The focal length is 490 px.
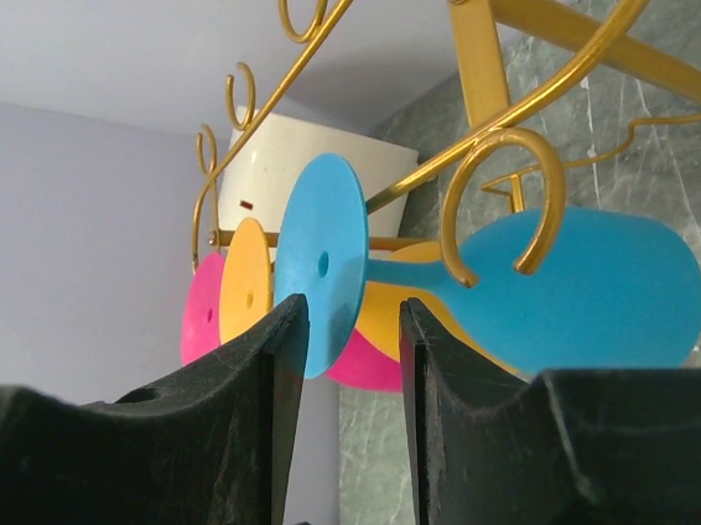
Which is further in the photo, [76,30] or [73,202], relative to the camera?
[73,202]

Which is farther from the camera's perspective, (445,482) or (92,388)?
(92,388)

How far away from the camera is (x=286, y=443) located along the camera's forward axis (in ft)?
0.405

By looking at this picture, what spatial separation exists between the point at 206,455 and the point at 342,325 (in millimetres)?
81

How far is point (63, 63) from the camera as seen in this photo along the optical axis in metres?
0.601

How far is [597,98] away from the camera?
44.0cm

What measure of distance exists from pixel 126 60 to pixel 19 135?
0.225 m

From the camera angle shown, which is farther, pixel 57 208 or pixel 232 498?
pixel 57 208

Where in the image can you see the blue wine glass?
(574, 289)

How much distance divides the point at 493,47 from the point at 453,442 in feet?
0.282

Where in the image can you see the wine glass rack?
(484, 60)

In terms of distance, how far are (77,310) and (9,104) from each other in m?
0.304

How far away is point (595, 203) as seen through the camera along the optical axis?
0.438 metres

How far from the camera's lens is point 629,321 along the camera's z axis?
0.615ft

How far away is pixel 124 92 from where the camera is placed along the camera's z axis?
0.670 meters

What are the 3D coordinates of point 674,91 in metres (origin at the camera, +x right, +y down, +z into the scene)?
(0.114, -0.060, 0.163)

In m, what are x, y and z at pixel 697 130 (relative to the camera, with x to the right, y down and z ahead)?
(0.272, -0.103, 0.363)

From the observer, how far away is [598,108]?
0.440 metres

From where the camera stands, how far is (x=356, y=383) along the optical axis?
33.8 centimetres
